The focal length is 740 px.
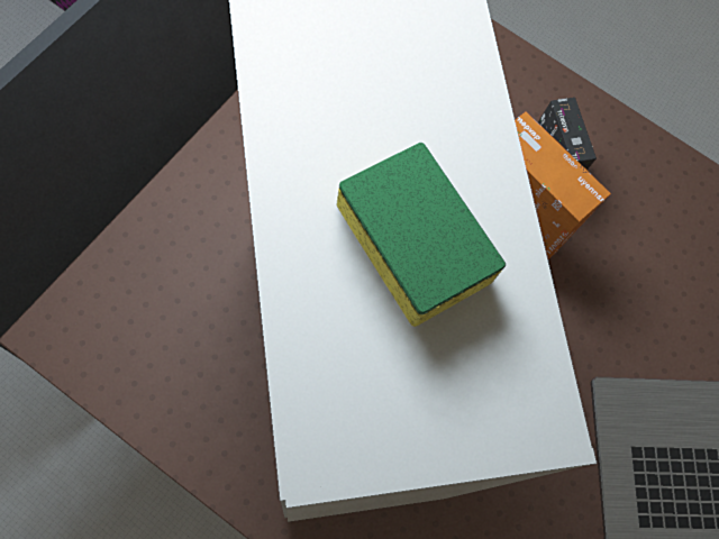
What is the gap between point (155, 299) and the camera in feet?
3.615

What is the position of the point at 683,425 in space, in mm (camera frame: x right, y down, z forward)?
(478, 230, 1097)

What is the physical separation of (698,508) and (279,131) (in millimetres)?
846

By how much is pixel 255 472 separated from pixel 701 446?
64.8 centimetres

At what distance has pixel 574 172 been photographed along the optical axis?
982 mm

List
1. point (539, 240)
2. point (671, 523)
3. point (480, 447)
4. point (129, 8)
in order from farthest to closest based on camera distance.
point (671, 523) > point (129, 8) > point (539, 240) > point (480, 447)

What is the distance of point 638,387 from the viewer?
1.110m

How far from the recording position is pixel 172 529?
182.9 centimetres

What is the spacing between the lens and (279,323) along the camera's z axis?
0.537 meters

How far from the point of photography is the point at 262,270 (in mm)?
550

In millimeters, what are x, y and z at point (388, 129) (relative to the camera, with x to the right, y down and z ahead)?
(23, -113, 600)

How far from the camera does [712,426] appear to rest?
1.100 meters

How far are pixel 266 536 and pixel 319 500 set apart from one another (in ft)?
1.823

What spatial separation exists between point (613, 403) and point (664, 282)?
8.92 inches

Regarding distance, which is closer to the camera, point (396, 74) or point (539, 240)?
point (539, 240)

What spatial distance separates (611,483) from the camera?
1.058m

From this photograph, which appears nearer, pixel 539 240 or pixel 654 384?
pixel 539 240
